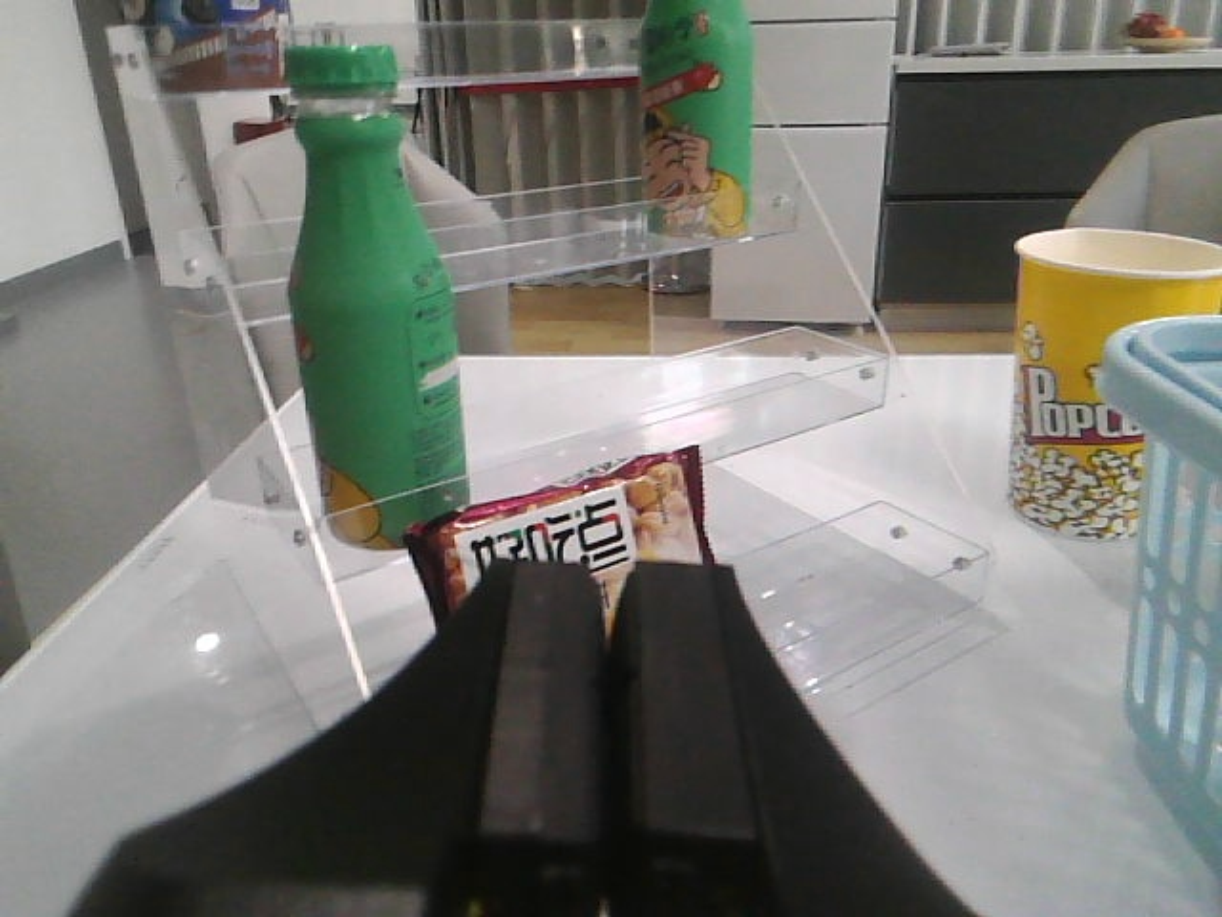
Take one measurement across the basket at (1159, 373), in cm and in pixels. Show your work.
Real size: about 19.6 cm
Edges: (1159, 319), (1159, 791)
Size in the image = 791 - 319 = 472 px
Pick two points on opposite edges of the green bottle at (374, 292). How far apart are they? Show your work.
Real size: about 6.2 cm
Edges: (292, 305), (448, 281)
Size in the image = sqrt((448 - 292)^2 + (305 - 281)^2) = 158 px
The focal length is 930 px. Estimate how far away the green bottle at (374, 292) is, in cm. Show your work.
Distance from the camera = focal length * real size / size in the image = 930 * 6.2 / 158 = 36.5 cm
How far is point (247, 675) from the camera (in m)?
0.491
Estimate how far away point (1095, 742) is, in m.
0.428
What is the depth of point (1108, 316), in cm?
53.3
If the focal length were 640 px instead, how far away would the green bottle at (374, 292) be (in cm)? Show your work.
Distance from the camera = focal length * real size / size in the image = 640 * 6.2 / 158 = 25.1 cm
